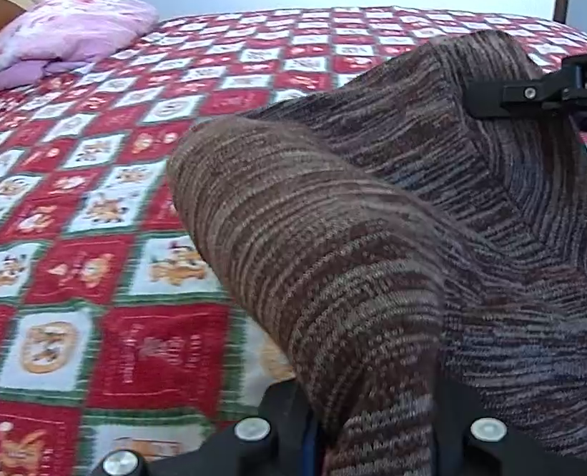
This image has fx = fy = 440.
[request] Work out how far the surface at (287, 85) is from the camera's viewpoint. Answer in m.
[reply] 0.668 metres
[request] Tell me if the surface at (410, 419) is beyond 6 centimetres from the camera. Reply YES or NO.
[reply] YES
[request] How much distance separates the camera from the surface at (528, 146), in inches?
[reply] 6.6 inches
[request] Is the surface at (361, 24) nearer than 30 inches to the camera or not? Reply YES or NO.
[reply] NO
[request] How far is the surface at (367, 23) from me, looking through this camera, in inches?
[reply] 42.6 inches
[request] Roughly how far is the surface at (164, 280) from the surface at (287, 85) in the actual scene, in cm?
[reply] 44.3 centimetres
